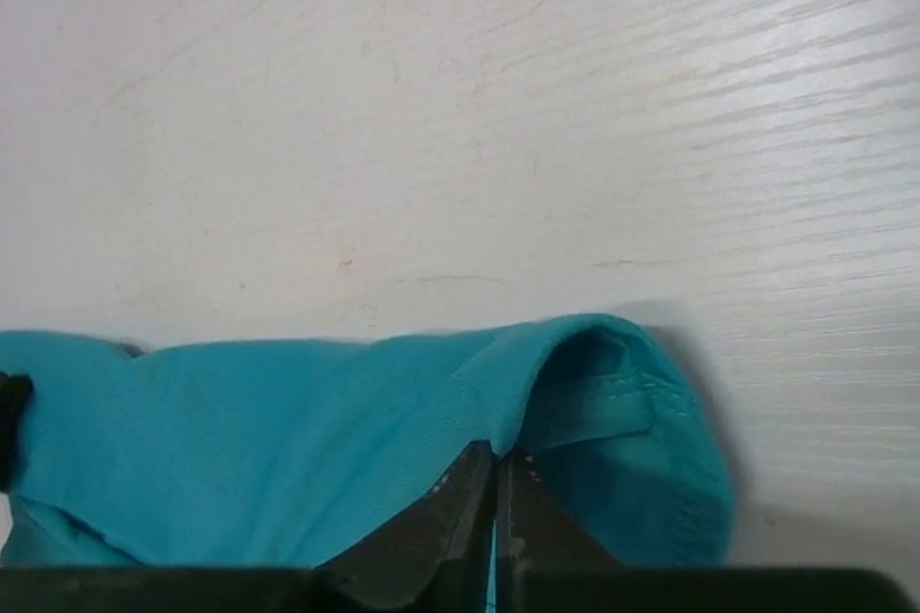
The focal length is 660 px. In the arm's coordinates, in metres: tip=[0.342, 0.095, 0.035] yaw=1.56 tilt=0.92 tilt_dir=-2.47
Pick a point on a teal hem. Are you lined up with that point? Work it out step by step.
Teal hem: at (625, 398)
Going straight down, the gripper lands at: (567, 437)
Gap right in the image ≈ 0.021 m
Gap up in the image ≈ 0.015 m
Image right, in the arm's axes = (cos(yaw), sin(yaw)) = (cos(1.56), sin(1.56)) = (0.011, 1.000)
Image up, in the arm's axes = (-sin(yaw), cos(yaw)) = (-1.000, 0.011)
Move = gap right × image right + gap up × image up = 0.021 × (0.011, 1.000) + 0.015 × (-1.000, 0.011) = (-0.015, 0.021) m
Goal = tip + move = (0.342, 0.095) + (-0.015, 0.021) = (0.327, 0.116) m
Distance to move = √((-0.015)² + 0.021²) = 0.026 m
Lined up (within 0.02 m)? 0.026 ≥ 0.02, so no
